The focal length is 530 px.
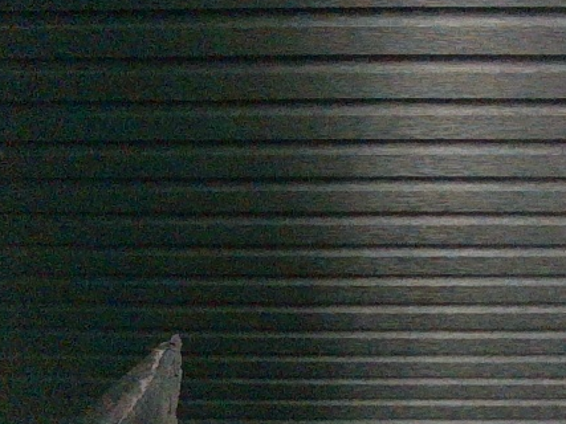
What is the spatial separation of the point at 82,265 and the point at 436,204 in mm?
220

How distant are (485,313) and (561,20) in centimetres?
18.2

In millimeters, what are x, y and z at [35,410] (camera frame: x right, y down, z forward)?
(-180, 146, 404)

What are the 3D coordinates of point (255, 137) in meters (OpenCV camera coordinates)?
(-0.014, -0.040, 0.292)

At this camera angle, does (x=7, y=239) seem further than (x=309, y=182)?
Yes

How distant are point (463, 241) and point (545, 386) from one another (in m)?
0.142

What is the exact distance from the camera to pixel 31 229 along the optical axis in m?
0.337

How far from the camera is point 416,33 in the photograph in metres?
0.259

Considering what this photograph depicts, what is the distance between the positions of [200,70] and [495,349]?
10.17 inches

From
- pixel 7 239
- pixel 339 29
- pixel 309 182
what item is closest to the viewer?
pixel 339 29

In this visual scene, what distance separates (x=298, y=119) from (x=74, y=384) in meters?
0.255

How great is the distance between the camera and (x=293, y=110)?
28.4 cm

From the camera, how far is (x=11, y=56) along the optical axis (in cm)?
29.2

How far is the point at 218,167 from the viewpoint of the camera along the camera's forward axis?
304mm

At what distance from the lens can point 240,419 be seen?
15.79 inches

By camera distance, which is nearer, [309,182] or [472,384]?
[309,182]

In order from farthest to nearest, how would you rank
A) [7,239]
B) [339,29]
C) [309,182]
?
[7,239] > [309,182] > [339,29]

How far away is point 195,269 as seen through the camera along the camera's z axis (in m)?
0.338

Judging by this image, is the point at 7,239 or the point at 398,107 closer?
the point at 398,107

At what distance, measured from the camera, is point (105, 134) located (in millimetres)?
303

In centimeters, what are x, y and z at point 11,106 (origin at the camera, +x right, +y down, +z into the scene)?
(-14.4, -5.6, 30.4)

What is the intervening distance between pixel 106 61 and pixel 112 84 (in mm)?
11

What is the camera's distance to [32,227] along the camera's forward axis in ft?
1.105
